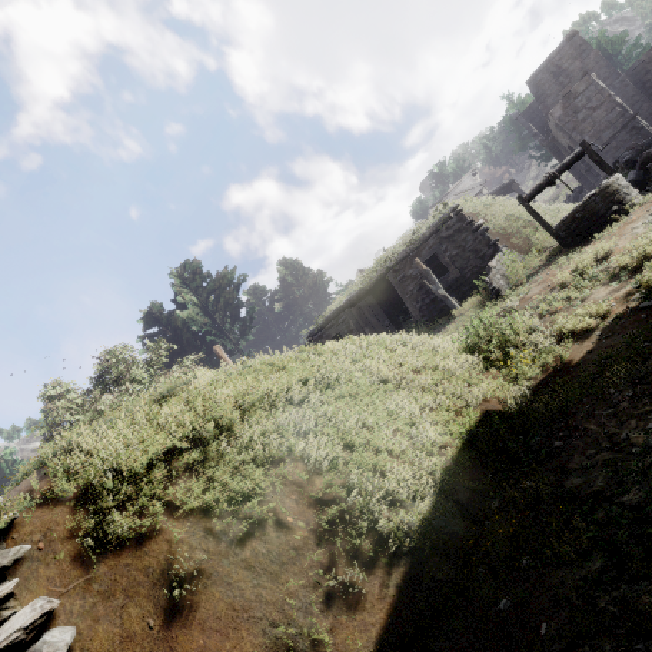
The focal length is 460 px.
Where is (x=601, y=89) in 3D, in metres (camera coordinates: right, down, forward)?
(15.28, -13.07, 25.39)

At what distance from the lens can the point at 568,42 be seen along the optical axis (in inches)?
1247

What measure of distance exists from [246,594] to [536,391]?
4495 mm

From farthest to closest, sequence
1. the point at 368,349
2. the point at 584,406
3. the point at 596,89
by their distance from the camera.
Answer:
the point at 596,89 > the point at 368,349 > the point at 584,406

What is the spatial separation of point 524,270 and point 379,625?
10670 mm

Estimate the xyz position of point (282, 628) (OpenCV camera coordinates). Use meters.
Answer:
(-0.35, 2.47, 3.66)

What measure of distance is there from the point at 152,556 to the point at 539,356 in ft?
19.5

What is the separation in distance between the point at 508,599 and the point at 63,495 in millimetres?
3823

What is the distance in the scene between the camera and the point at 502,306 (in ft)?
34.2

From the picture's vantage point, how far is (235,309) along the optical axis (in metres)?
35.9

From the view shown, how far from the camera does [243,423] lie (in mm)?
5204

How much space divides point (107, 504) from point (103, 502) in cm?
5

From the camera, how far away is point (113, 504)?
414 centimetres

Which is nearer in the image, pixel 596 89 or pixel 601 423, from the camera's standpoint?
pixel 601 423

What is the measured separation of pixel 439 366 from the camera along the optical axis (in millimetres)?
7409

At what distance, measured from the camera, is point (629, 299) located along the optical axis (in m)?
6.55

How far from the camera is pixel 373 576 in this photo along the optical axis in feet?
13.3

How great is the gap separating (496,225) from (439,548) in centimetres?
1320

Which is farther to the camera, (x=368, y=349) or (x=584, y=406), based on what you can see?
(x=368, y=349)

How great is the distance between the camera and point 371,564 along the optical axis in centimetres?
412

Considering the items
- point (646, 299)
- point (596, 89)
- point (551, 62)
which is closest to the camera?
point (646, 299)

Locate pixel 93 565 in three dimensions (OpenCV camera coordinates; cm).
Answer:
(-192, 198, 377)

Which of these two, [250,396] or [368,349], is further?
[368,349]
